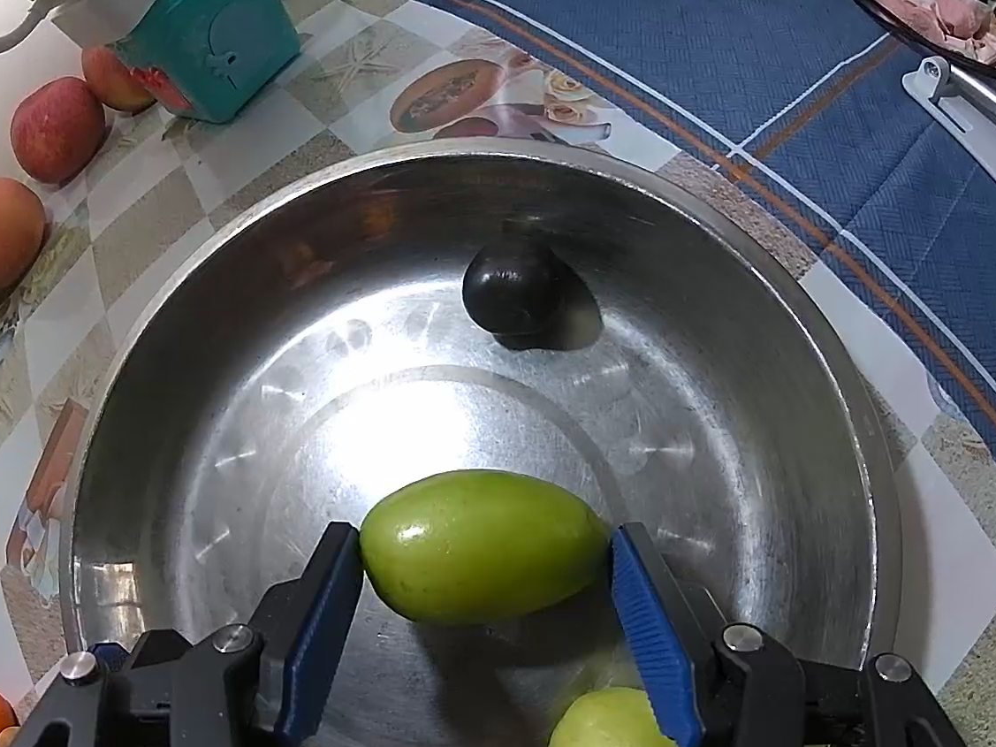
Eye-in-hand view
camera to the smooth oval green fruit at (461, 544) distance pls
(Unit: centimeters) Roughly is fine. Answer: 11 centimeters
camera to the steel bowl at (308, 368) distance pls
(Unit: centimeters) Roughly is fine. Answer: 17 centimeters
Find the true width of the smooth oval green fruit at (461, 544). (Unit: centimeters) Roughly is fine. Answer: 3 centimeters
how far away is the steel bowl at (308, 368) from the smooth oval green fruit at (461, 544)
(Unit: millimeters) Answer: 93 millimeters
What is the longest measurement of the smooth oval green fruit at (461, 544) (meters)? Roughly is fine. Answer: 0.05 meters
